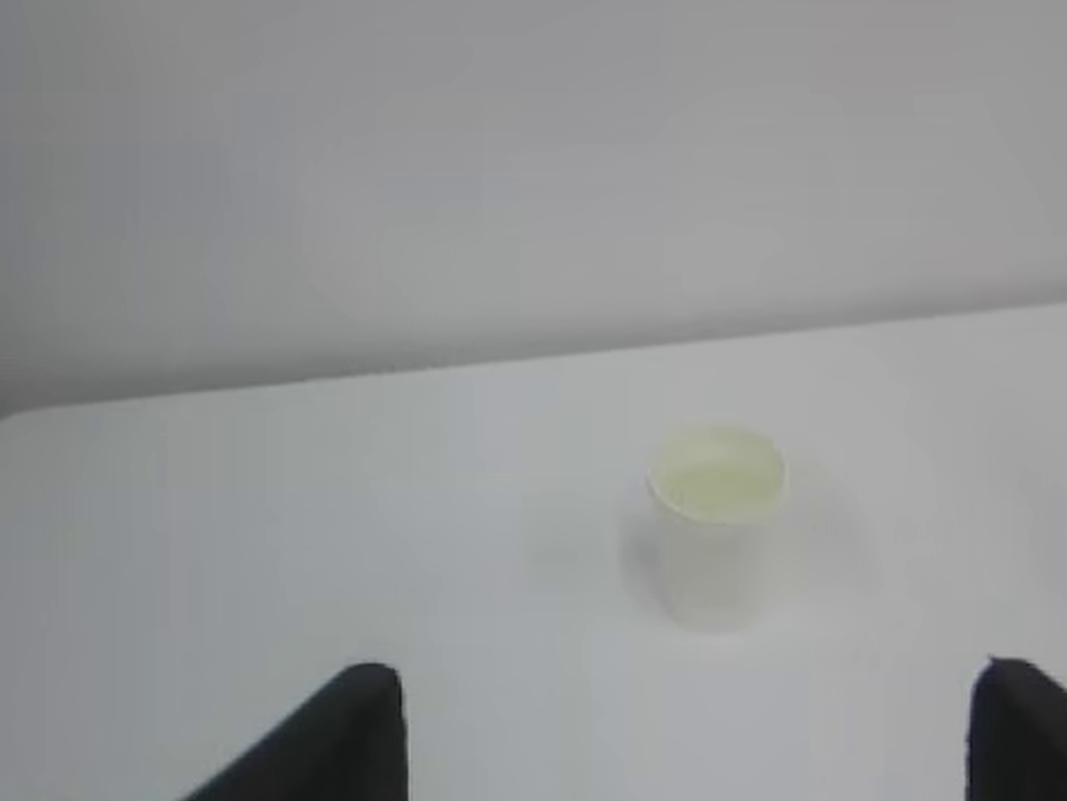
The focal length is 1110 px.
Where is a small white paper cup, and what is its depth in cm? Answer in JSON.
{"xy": [718, 477], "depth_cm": 53.4}
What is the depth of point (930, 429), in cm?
66.5
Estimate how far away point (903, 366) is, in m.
0.72
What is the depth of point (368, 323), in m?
0.74
